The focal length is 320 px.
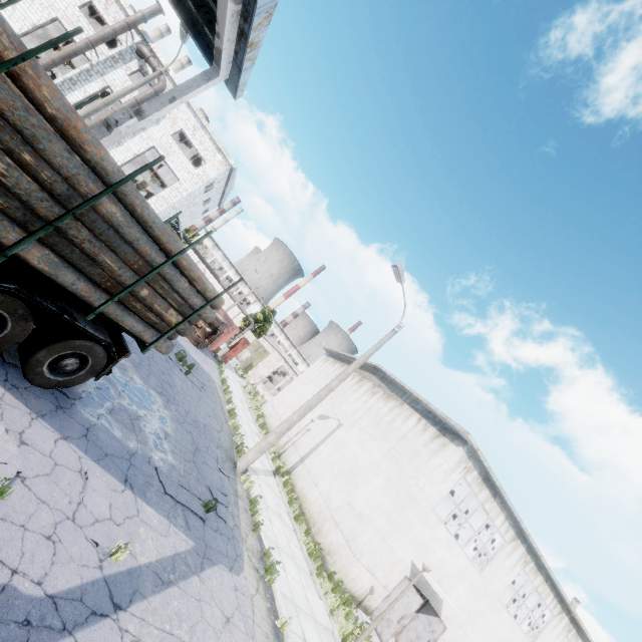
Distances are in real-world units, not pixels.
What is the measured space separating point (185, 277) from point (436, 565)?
16529 millimetres

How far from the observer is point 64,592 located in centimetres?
385

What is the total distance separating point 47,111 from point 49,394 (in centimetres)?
493

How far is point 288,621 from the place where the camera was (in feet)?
25.6

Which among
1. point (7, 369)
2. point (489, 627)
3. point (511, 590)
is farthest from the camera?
point (511, 590)

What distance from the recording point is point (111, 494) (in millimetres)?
5570

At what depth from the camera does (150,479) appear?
7.00 meters

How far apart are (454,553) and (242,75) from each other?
20.6m

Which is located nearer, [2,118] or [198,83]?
[2,118]

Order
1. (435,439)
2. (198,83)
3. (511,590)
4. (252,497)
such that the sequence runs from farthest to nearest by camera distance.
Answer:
(511,590), (435,439), (252,497), (198,83)

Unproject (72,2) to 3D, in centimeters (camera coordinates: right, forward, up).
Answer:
(-1668, 2156, 2139)

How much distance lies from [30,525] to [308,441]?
17284 mm

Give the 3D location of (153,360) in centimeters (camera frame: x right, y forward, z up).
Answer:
(-674, 1296, -160)

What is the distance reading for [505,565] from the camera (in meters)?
16.5

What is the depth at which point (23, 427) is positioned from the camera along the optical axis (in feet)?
16.5

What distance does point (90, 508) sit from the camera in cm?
506

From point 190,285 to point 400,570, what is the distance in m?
14.9

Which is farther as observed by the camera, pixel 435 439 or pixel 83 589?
pixel 435 439

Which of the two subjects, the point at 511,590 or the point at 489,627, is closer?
the point at 489,627

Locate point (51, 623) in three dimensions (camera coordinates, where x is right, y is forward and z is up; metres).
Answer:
(-2.94, 3.51, -3.31)

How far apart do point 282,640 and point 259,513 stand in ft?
12.0

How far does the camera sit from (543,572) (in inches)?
701

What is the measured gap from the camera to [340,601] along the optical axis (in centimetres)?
1198
